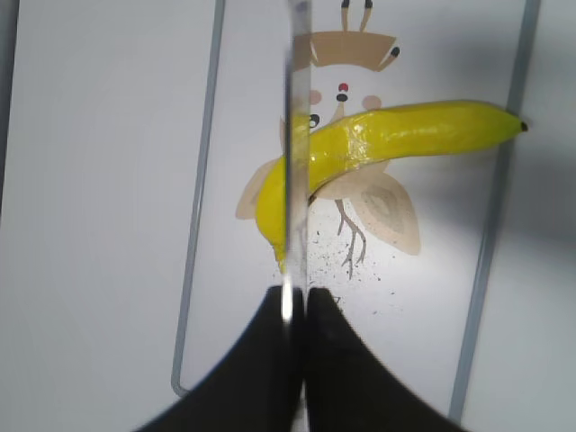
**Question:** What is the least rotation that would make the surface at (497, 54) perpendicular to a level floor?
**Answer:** 90°.

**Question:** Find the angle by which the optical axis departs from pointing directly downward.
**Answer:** 23°.

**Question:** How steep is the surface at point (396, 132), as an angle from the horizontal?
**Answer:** 5°.

